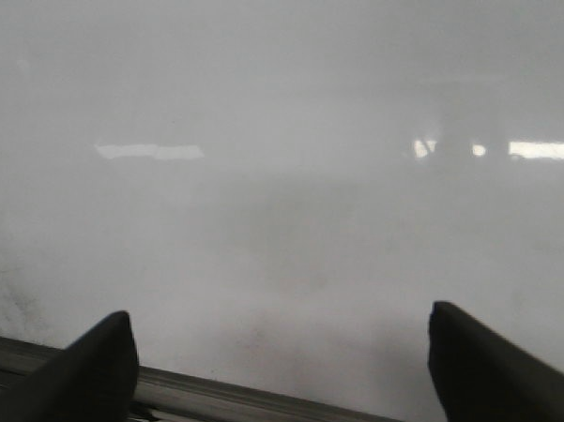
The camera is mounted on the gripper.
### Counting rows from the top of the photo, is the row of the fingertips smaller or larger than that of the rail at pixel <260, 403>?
smaller

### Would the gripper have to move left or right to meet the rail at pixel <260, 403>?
left

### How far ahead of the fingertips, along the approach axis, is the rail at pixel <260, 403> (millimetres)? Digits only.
78

